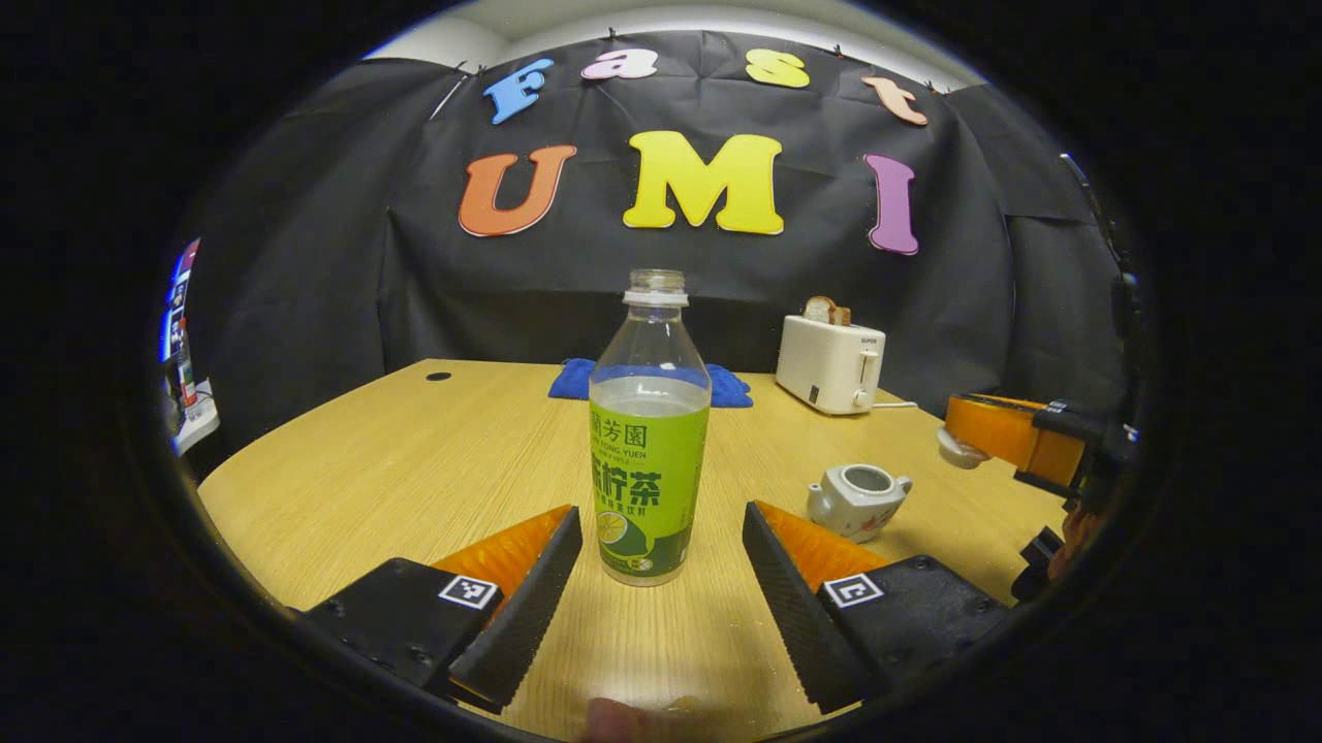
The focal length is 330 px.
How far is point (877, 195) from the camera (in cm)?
53.3
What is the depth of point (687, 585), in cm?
16.6
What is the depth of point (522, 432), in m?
0.35
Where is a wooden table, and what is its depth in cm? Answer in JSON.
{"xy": [413, 464], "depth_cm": 24.8}
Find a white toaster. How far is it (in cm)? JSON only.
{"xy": [829, 361], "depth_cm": 44.2}
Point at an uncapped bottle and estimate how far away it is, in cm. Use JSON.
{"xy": [649, 453], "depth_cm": 13.3}
